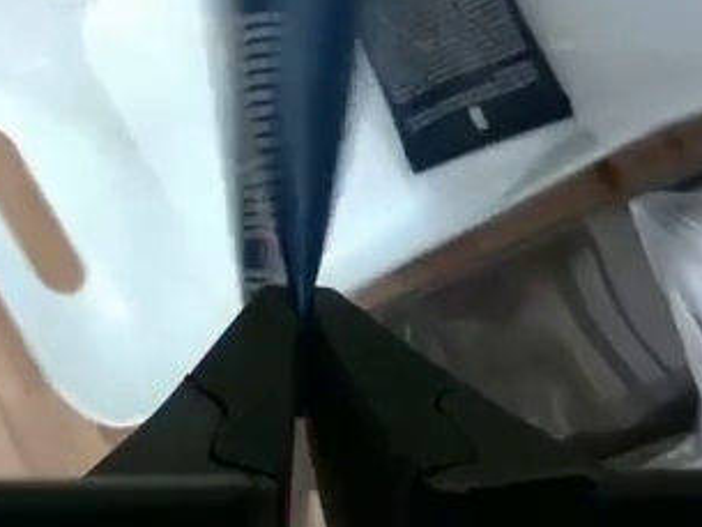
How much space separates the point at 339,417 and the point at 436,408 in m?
0.01

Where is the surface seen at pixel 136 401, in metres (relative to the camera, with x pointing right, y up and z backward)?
(-0.055, -0.036, -0.190)

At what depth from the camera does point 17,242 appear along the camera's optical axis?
201 mm

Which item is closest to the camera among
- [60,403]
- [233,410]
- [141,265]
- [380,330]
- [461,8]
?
[233,410]

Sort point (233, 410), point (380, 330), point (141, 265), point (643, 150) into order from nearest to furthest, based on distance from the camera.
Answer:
point (233, 410), point (380, 330), point (643, 150), point (141, 265)

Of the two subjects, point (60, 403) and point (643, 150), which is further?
point (60, 403)

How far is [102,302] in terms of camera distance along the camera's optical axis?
0.21 meters

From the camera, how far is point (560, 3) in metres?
0.20

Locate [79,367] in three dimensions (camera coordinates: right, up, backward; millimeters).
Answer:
(-73, -28, -195)

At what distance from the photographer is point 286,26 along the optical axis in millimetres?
102

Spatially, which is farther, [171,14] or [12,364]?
[12,364]

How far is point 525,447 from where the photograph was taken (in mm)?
66

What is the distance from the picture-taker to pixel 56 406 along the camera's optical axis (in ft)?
1.01

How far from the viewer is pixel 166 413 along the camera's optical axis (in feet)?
0.22

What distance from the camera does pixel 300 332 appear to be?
0.09m

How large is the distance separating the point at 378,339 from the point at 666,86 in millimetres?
127

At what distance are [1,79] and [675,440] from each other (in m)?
0.21

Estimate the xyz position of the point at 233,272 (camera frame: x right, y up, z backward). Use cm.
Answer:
(-4.0, -0.3, -24.9)

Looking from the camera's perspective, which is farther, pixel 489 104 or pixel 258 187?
pixel 489 104

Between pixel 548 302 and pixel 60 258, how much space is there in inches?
5.30

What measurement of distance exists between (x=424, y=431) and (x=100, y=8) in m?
0.22

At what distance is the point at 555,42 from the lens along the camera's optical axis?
0.20 m

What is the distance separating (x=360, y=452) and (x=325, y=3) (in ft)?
0.20
